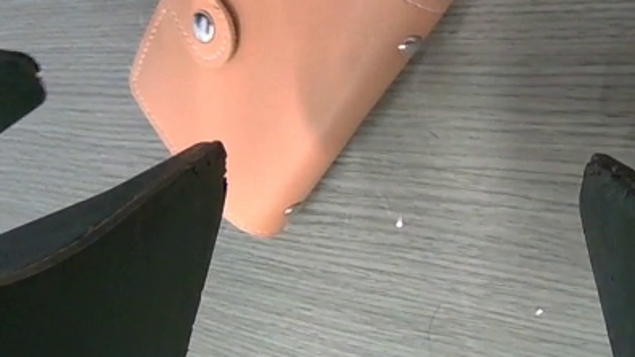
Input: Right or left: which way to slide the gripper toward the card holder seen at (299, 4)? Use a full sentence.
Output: In this image, the card holder sits on the gripper's left.
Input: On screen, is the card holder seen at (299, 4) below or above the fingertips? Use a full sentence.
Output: The card holder seen at (299, 4) appears above the fingertips in the frame.
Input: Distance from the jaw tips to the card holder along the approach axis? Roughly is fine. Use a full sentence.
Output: The along-axis distance from the fingertips to the card holder works out to 45 mm.
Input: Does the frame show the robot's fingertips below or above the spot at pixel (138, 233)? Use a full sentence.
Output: The robot's fingertips appear above the spot at pixel (138, 233) in the frame.
